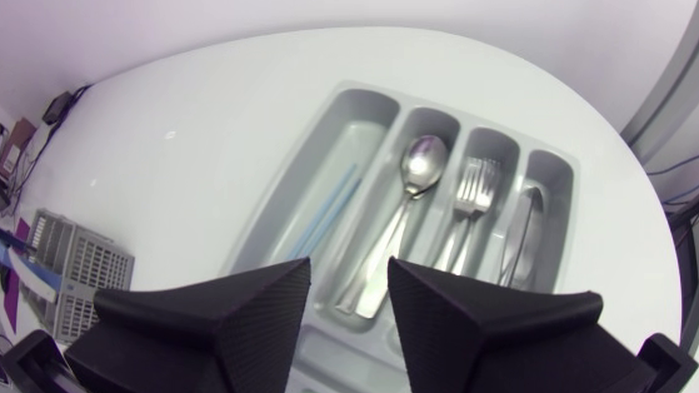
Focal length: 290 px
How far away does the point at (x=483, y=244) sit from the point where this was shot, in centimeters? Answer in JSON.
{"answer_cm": 24.5}

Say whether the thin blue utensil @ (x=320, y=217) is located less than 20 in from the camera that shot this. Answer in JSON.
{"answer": true}

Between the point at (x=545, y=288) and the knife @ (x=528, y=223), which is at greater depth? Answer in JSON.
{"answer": "knife @ (x=528, y=223)"}

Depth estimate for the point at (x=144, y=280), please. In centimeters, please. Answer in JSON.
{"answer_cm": 29.9}

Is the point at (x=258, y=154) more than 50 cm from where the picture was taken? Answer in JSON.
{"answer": false}

